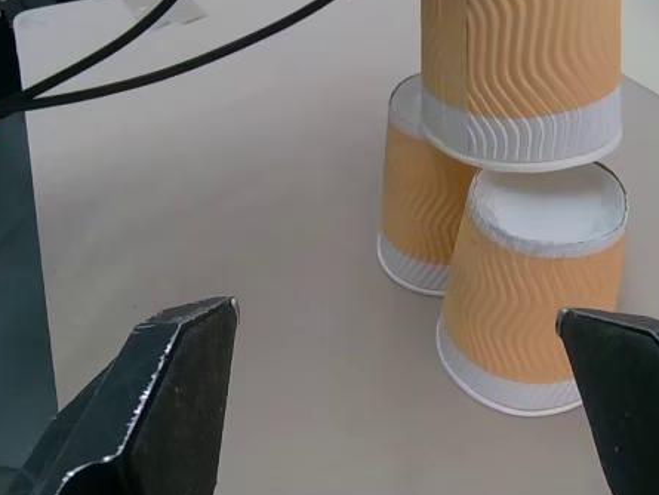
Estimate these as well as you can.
Point column 224, row 134 appears at a camera distance of 400 millimetres.
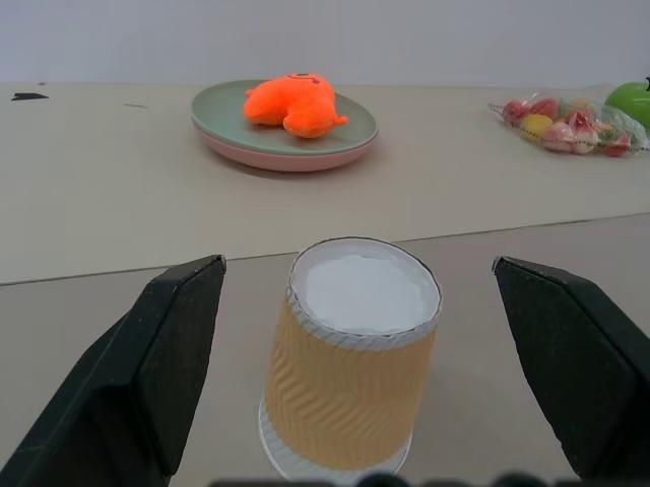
Point column 614, row 463 appears at a camera distance of 61 millimetres.
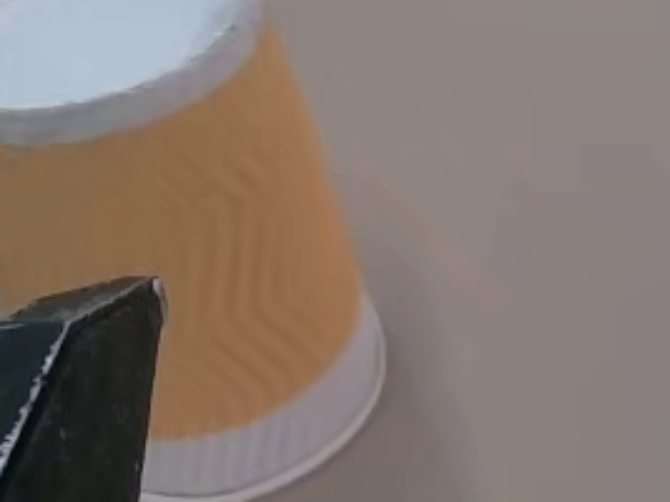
Point column 533, row 169 appears at a camera distance of 232 millimetres.
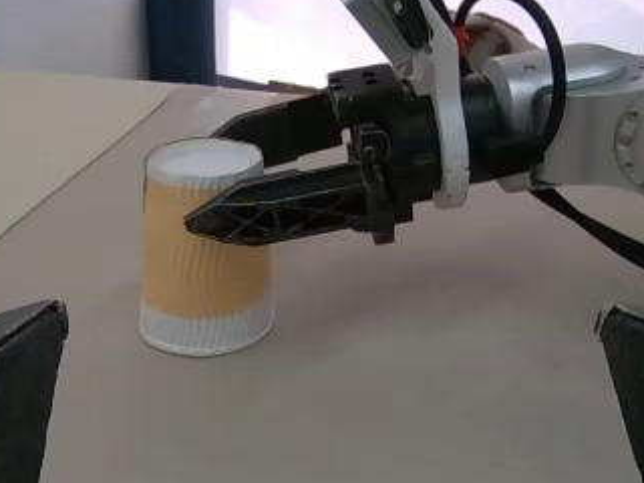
Point column 401, row 45 appears at a camera distance of 350 millimetres.
